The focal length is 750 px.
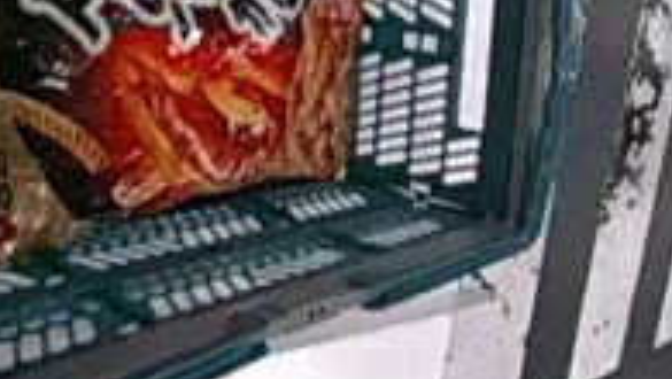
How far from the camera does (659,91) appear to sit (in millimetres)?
2470

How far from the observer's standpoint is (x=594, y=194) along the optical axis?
7.643ft

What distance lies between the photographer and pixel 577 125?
215.2 cm

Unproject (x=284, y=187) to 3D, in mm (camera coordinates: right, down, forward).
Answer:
(-30, -1, 485)

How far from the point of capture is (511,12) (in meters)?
0.375

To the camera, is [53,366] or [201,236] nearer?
[53,366]

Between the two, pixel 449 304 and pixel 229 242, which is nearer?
pixel 229 242

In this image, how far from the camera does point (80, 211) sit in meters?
0.342

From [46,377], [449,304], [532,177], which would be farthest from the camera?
[449,304]

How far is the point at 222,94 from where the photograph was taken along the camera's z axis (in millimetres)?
371

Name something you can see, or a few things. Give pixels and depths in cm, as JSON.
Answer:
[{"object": "crate", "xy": [553, 56], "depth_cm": 36.2}, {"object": "snack bag", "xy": [208, 108], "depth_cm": 36.9}]

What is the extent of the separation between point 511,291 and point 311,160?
1.787 meters

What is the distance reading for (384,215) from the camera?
0.424 metres

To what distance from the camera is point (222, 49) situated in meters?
0.365

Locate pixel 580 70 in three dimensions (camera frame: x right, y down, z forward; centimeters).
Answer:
(71.1, -34.9, 209.9)

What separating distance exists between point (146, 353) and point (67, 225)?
0.315ft

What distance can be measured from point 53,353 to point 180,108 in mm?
130

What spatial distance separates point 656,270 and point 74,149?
113.24 inches
